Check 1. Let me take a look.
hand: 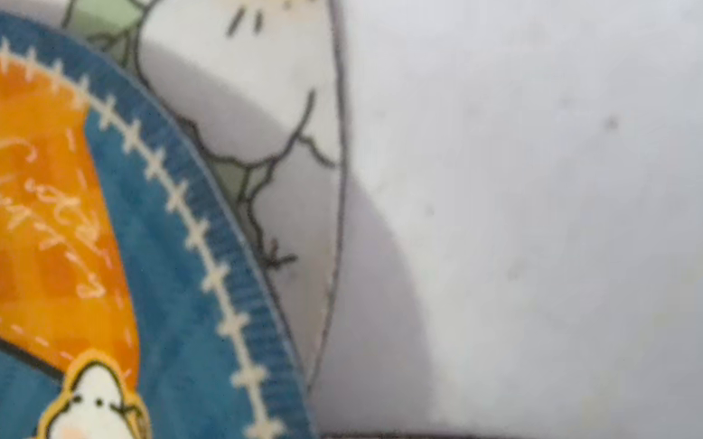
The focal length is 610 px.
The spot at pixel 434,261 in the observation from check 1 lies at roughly 7 cm from the camera.
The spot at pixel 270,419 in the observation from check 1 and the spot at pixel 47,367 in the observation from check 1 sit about 4 cm from each other.
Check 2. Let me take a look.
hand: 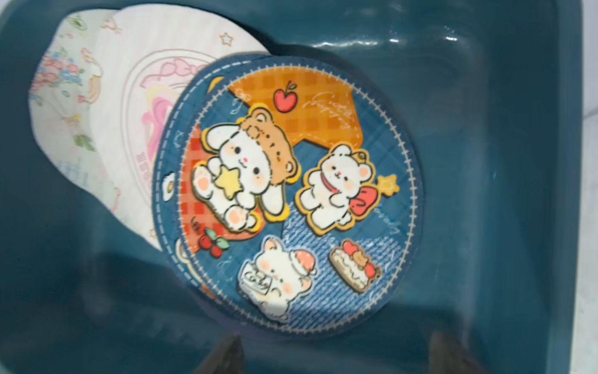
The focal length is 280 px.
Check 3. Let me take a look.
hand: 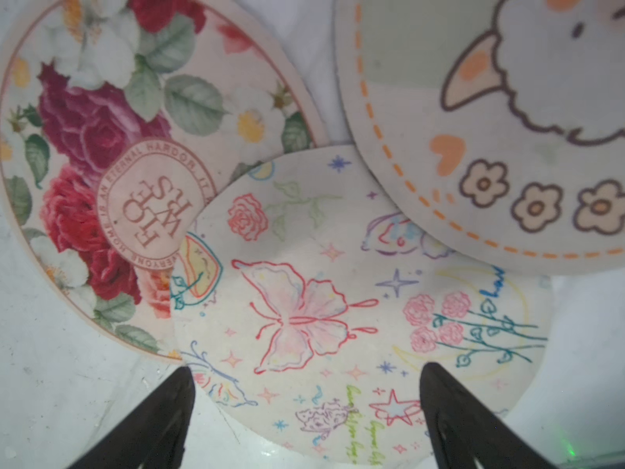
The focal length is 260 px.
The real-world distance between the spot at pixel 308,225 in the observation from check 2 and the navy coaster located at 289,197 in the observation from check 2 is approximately 2 cm.
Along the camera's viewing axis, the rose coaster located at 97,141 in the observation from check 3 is 12 cm out.
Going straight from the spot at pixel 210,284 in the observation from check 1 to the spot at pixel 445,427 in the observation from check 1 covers 3 cm.
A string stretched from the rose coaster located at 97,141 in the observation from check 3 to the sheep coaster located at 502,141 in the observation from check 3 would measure 18 cm.
